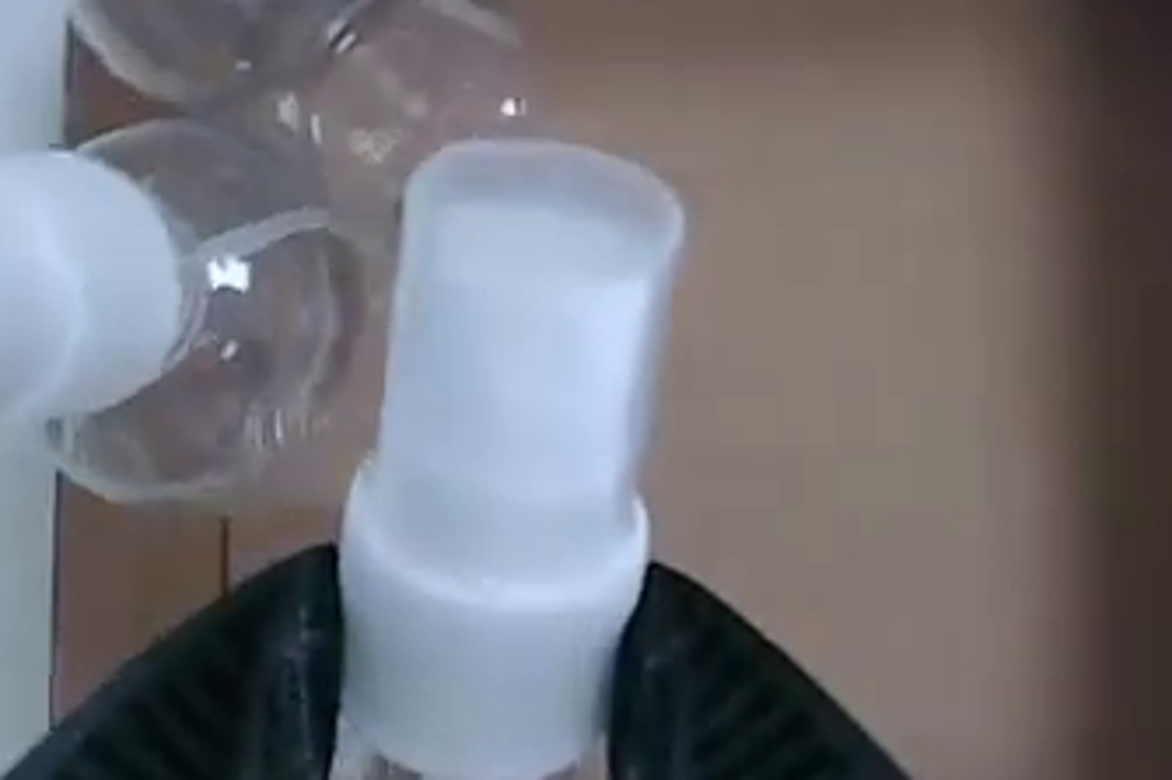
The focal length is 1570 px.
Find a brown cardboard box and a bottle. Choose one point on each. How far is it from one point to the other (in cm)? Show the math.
Brown cardboard box: at (991, 33), depth ≈ 23.5 cm
Bottle: at (491, 519), depth ≈ 12.9 cm
Offset in the image plane ≈ 9.9 cm
Depth offset = 23.5 - 12.9 = 10.6 cm
Straight-line distance = √(offset in the image plane² + depth offset²) = √(9.9² + 10.6²) = 14.5 cm
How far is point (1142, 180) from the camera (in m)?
0.23
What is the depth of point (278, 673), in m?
0.13
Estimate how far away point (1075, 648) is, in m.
0.23
